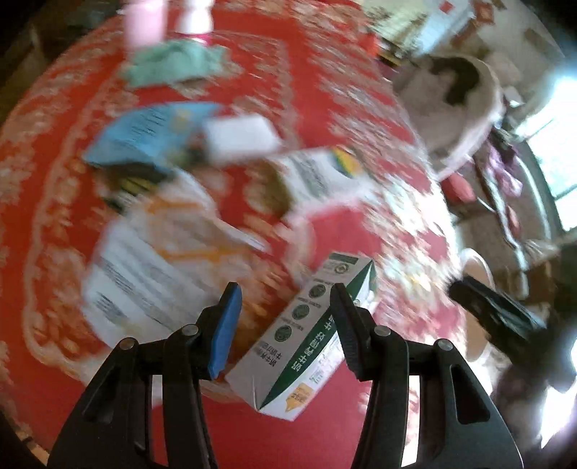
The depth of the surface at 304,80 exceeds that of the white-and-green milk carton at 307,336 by 172 millimetres.
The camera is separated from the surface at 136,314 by 108 millimetres.
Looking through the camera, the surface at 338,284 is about 115 millimetres away.
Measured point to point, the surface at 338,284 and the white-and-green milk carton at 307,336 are 34 millimetres apart.
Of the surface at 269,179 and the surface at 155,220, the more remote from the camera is the surface at 269,179.
